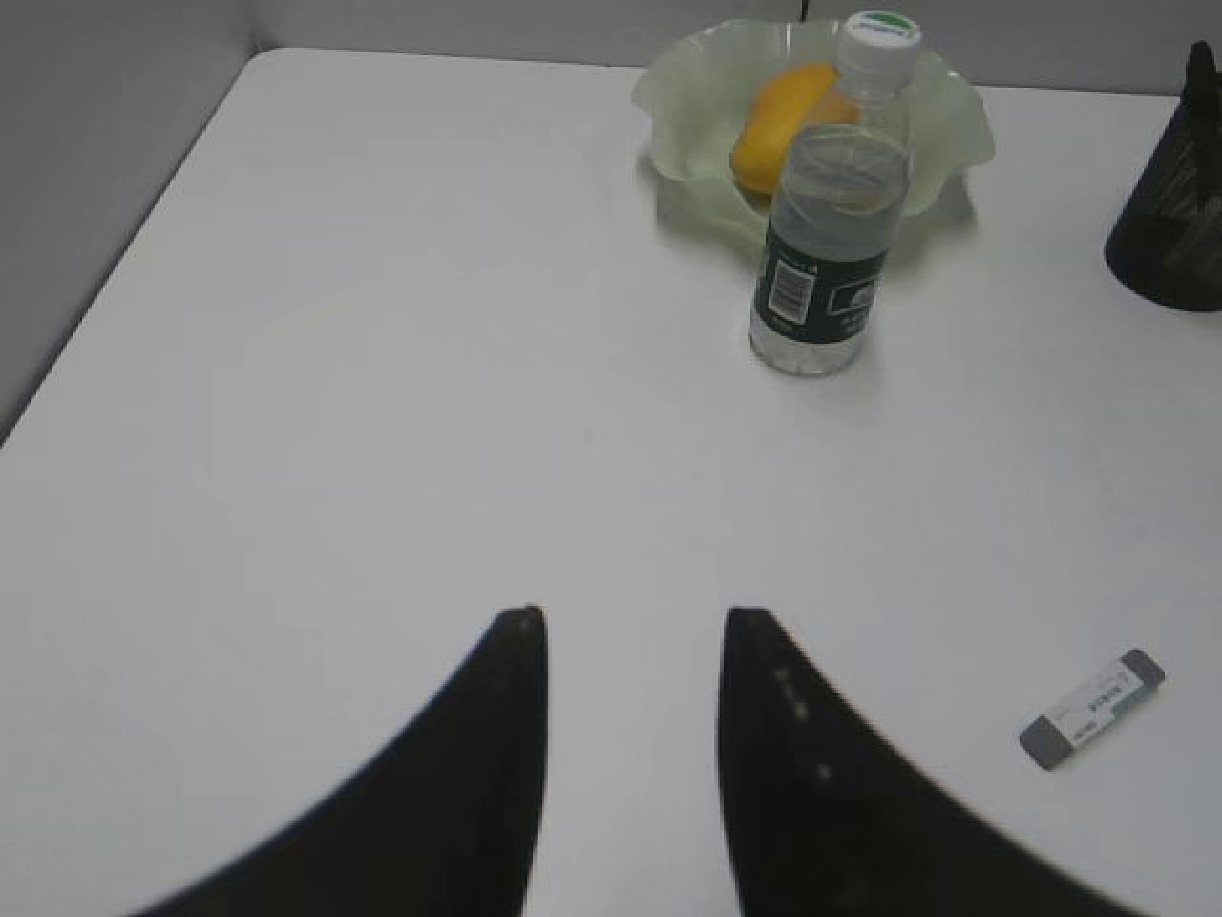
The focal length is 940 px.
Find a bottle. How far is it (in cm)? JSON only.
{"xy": [842, 190], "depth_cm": 40.9}
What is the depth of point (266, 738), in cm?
35.4
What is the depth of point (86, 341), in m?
0.489
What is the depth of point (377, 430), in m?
0.455
